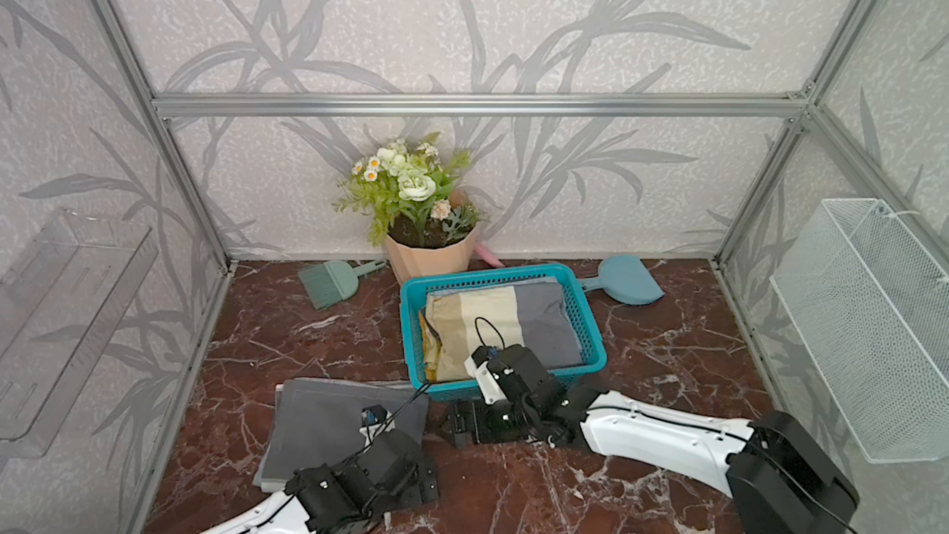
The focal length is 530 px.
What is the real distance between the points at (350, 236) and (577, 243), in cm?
53.9
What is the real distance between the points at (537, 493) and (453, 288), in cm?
41.8
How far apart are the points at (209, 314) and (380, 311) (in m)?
0.40
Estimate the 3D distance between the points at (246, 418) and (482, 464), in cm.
44.2
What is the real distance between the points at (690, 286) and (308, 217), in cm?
87.4
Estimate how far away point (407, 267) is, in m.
1.05
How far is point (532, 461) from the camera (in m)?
0.92
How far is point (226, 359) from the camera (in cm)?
106.0
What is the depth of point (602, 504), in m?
0.88
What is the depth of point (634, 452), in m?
0.58
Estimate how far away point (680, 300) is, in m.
1.16
